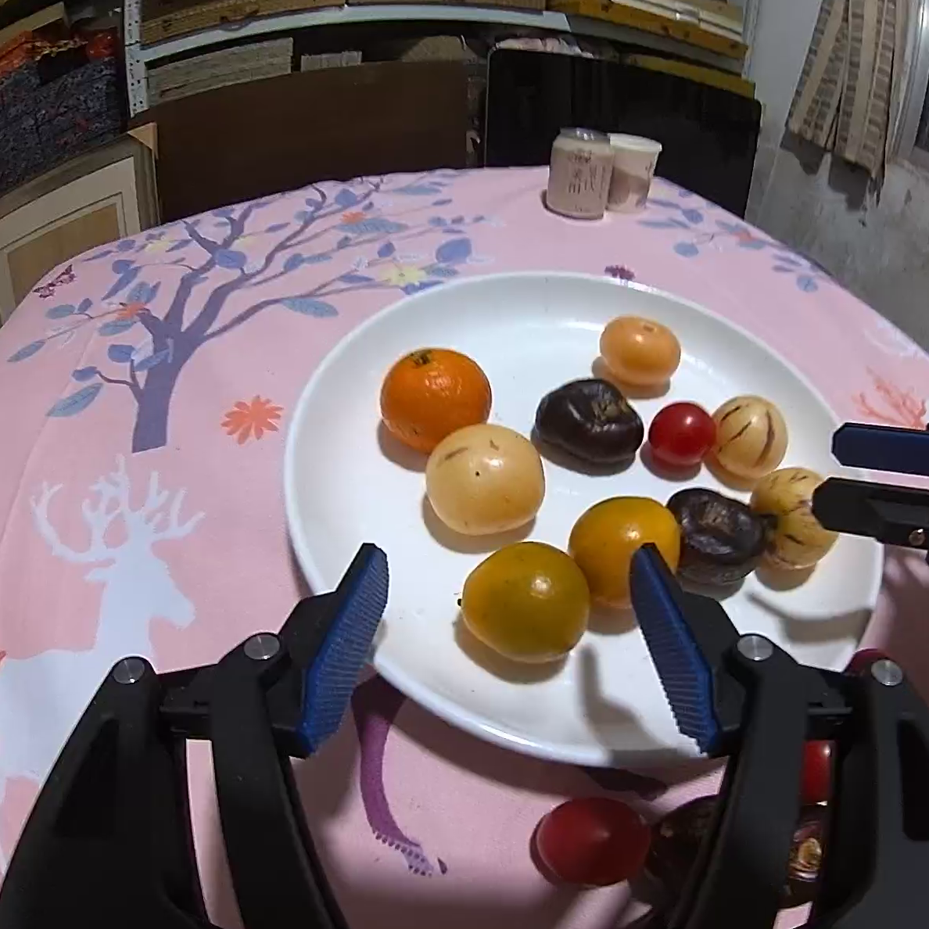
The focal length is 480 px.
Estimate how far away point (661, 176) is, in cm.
131.0
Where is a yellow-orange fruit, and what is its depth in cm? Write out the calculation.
Location: (525, 601)
Opposite edges: (493, 652), (563, 551)
Apparent span = √((563 - 493)² + (652 - 551)²) = 123 px
Real span ≈ 3.5 cm
Distance = focal length × real span / apparent span = 480 × 3.5 / 123 = 13.7 cm
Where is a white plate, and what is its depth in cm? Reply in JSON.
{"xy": [351, 482], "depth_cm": 18.2}
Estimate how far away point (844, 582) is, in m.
0.153
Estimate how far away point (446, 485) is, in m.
0.162
